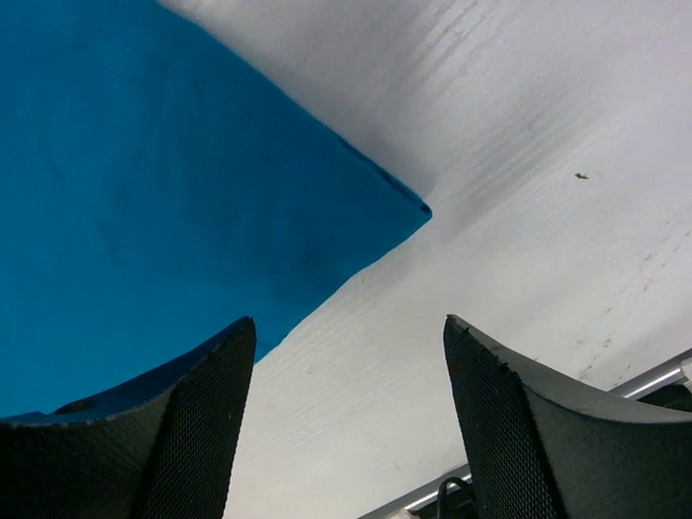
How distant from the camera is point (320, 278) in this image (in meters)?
0.167

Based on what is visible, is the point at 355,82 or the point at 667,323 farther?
the point at 667,323

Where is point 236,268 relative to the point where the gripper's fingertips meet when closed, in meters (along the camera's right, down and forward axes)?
(-0.043, -0.017, 0.010)

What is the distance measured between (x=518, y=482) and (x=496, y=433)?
0.048 feet

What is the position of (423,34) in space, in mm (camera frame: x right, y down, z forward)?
(19, -65, 117)

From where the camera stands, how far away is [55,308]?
16.2 centimetres

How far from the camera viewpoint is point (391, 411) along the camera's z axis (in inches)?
9.15

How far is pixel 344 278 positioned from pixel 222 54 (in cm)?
8.8

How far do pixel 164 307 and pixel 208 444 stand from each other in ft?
0.264

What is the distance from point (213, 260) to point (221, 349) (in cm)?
5.3

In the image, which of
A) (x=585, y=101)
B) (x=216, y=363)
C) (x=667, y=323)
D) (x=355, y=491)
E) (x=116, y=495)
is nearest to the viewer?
(x=116, y=495)

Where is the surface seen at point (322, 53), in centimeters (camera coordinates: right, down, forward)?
(-0.9, -5.9, 11.8)

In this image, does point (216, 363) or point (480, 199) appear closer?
point (216, 363)

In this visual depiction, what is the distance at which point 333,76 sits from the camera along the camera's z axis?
122mm

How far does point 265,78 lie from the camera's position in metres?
0.121

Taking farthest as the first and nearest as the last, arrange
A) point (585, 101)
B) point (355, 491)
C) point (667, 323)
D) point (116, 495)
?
1. point (355, 491)
2. point (667, 323)
3. point (585, 101)
4. point (116, 495)

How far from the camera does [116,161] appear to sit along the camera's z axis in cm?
13.0

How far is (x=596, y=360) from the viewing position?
221 millimetres

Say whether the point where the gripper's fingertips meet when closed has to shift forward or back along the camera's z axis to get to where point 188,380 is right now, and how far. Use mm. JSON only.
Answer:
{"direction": "back", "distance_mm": 58}

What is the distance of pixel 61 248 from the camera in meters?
0.146

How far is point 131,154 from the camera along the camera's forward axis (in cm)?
12.9

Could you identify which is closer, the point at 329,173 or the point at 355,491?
the point at 329,173

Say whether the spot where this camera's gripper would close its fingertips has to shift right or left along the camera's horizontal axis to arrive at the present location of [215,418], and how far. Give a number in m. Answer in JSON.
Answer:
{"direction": "left", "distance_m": 0.034}

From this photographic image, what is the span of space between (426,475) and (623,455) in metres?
0.259

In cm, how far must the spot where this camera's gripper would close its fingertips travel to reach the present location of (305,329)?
4.3

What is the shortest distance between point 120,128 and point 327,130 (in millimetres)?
61

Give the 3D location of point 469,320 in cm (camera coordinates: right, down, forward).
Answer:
(5.2, 2.5, 19.2)
